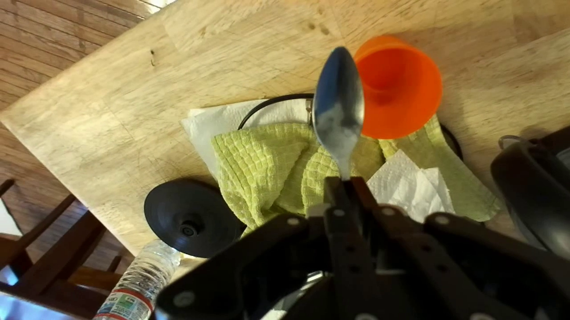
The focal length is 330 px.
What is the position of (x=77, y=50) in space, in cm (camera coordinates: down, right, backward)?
(-47.1, -88.6, -138.1)

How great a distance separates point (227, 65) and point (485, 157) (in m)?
0.298

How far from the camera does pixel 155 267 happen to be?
48.2 cm

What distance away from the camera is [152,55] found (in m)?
0.361

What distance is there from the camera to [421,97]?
10.55 inches

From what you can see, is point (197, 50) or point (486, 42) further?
point (197, 50)

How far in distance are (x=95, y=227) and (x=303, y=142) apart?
53.23 inches

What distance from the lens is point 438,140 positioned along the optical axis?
0.333 metres

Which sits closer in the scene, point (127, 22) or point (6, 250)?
point (127, 22)

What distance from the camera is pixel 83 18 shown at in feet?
4.273

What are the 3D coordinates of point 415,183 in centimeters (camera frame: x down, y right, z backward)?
(2.1, 12.5, -31.9)

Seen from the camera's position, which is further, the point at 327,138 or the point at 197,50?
the point at 197,50

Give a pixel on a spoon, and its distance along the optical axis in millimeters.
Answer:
(339,102), 151 millimeters

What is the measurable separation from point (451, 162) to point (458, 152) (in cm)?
1.8

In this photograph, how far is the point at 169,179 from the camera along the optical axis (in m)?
0.454

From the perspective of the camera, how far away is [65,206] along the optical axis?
1.804 m

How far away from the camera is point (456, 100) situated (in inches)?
12.93

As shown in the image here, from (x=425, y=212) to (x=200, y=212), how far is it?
0.936 ft
